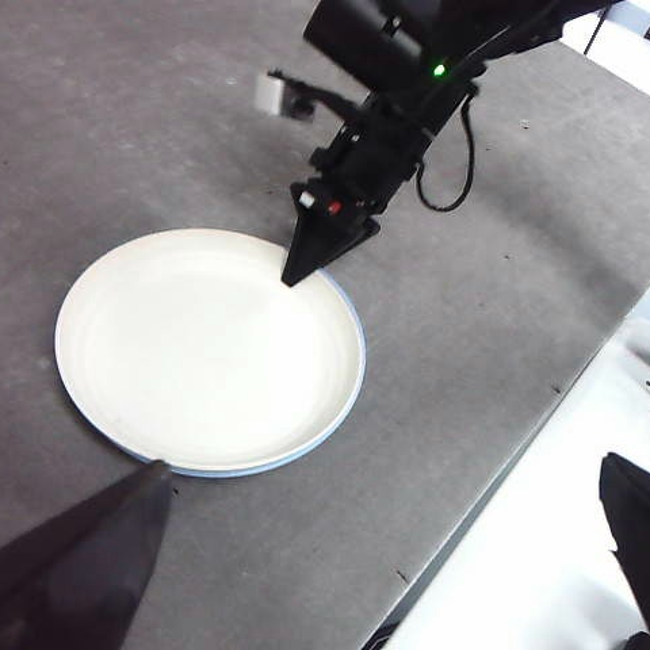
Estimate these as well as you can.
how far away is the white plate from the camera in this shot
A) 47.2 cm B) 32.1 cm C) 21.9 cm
A
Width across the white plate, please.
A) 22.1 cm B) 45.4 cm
A
